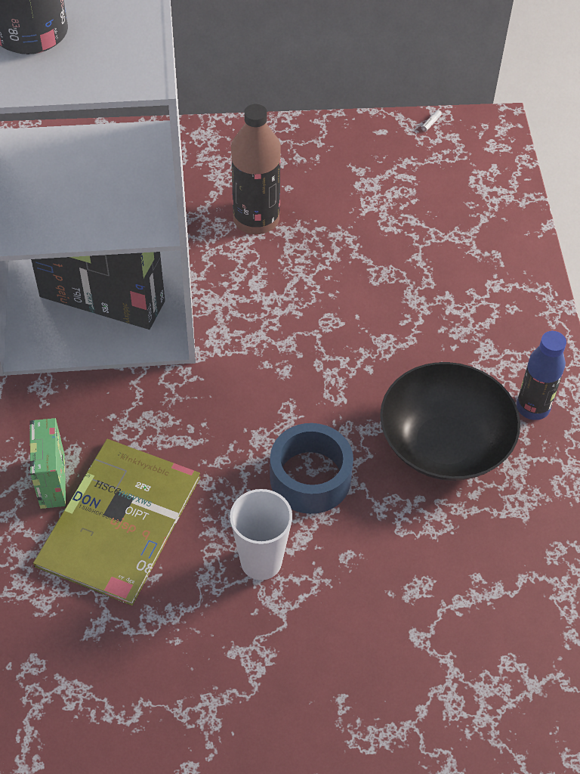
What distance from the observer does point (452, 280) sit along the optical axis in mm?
1730

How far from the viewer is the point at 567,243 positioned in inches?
107.57

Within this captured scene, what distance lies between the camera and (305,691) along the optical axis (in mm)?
1381

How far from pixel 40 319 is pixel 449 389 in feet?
1.81

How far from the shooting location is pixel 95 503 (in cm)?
150.3

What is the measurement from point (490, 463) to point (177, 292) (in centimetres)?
48.9

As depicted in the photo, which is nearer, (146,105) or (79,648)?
(146,105)

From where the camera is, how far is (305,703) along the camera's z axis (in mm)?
1373

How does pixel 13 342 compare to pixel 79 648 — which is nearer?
pixel 79 648

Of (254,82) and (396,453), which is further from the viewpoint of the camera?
(254,82)

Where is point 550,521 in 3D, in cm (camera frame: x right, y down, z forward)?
(31.7, 16.3, 151.1)

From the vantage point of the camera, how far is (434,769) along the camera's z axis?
4.375 ft

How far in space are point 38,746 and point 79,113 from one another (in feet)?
3.86

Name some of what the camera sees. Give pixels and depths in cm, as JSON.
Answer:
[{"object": "bowl", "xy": [450, 421], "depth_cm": 158.8}]

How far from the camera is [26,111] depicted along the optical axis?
1263 millimetres

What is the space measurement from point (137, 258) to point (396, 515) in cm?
45.1

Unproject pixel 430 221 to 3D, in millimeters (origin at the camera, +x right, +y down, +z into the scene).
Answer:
(202, -239, 1793)

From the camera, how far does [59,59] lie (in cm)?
130.0
